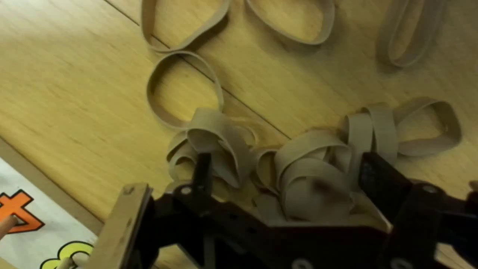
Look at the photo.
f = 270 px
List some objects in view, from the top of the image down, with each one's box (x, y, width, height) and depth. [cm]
1. beige rubber band: [376, 0, 70, 67], 15.2 cm
2. beige rubber band: [245, 0, 90, 45], 14.4 cm
3. beige rubber band: [140, 0, 91, 53], 13.7 cm
4. beige rubber band: [146, 51, 78, 79], 15.3 cm
5. beige rubber band: [394, 97, 68, 59], 17.5 cm
6. beige rubber band: [365, 103, 33, 61], 15.7 cm
7. beige rubber band: [186, 108, 68, 80], 14.2 cm
8. beige rubber band: [343, 113, 30, 78], 15.8 cm
9. beige rubber band: [167, 132, 31, 49], 15.4 cm
10. white number puzzle board: [0, 158, 97, 111], 16.2 cm

